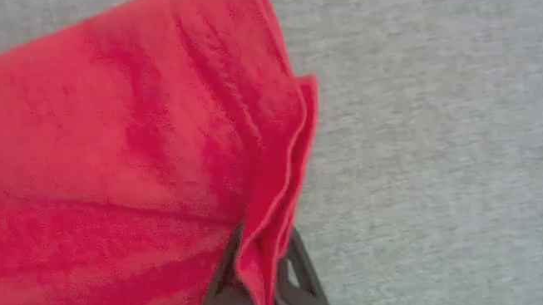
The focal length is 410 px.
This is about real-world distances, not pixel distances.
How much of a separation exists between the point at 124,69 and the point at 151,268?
1.93 inches

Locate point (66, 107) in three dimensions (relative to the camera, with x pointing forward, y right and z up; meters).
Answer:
(0.097, -0.049, 0.011)

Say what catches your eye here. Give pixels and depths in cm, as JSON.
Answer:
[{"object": "garment", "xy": [8, 213], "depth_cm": 9.7}]

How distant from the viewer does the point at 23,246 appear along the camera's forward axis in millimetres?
98

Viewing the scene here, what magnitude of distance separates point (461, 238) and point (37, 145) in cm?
11.1

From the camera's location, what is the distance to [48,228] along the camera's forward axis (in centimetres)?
9.8

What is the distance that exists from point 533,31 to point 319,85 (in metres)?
0.06

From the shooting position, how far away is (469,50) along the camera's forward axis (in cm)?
11.3

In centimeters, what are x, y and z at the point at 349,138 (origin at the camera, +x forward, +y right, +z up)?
(10.7, 2.0, 0.3)

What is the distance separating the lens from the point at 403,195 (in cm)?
10.8

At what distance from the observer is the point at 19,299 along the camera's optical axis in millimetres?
97

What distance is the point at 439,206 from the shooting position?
0.11m

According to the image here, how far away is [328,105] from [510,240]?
2.46 inches

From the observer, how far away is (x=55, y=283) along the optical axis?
9.8 centimetres

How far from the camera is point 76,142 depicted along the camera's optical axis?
0.10 m
